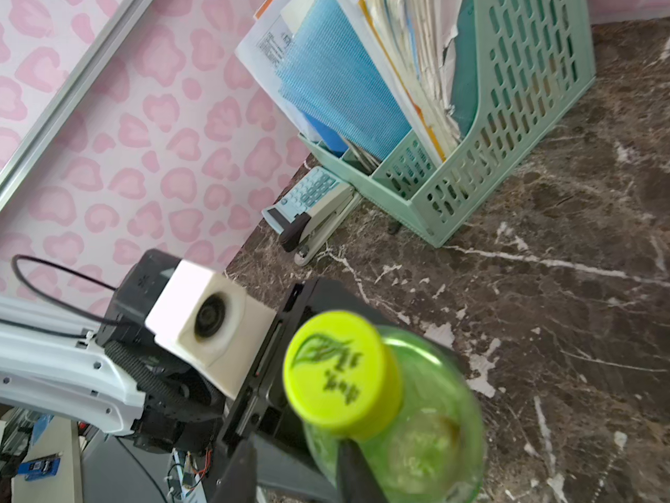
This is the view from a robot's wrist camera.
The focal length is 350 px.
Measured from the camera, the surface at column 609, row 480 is 0.29 m away.
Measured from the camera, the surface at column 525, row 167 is 0.46 m away.
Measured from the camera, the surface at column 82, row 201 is 0.60 m away.
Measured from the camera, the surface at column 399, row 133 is 0.48 m away.
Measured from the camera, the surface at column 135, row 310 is 0.14 m away.
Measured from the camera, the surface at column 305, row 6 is 0.41 m away.
